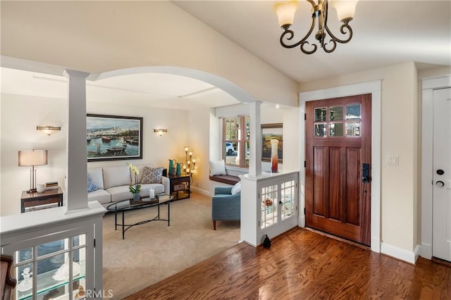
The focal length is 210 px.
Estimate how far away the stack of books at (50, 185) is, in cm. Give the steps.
Edges: (44, 186), (58, 184)
Real size ≈ 26.2 cm
Size in the image = √((58 − 44)² + (186 − 184)²) = 14 px
Distance from the camera = focal length × real size ÷ size in the image = 210 × 26.2 ÷ 14 = 393.0 cm
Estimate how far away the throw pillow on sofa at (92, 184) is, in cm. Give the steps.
Edges: (88, 173), (89, 192)
Real size ≈ 38.5 cm
Size in the image = √((89 − 88)² + (192 − 173)²) = 19 px
Distance from the camera = focal length × real size ÷ size in the image = 210 × 38.5 ÷ 19 = 425.5 cm
